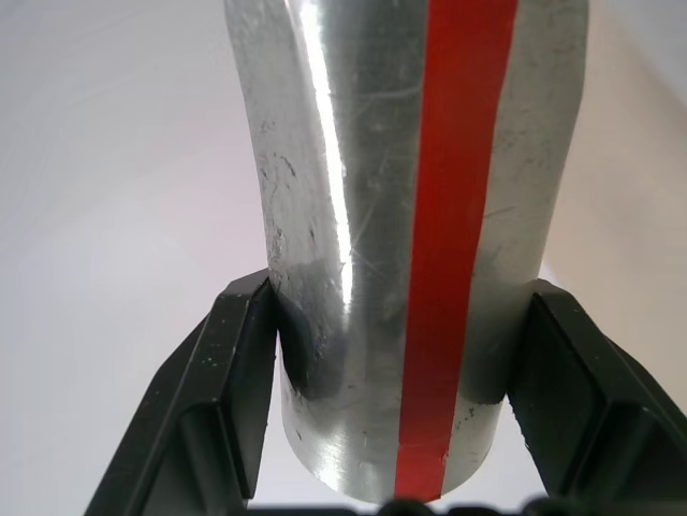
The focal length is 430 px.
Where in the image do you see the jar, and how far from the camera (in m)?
(408, 247), 0.062 m

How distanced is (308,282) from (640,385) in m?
0.053

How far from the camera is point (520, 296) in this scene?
0.236 feet

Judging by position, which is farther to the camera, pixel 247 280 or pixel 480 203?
pixel 247 280

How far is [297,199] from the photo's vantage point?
2.61 inches

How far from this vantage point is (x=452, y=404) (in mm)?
78

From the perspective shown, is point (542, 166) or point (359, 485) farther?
point (359, 485)

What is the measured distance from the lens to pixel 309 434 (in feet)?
0.293

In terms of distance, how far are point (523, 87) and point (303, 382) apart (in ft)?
0.209

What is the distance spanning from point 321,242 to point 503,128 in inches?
1.21

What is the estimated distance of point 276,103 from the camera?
64mm

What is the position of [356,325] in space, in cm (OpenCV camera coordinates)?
(0.2, 1.1, 6.9)

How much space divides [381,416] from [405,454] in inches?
0.46

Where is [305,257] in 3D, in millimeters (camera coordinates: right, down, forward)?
(-6, 0, 69)

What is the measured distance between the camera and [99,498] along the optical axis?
5.4cm

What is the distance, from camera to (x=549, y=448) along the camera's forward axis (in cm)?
7.3

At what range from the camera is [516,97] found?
0.186 feet
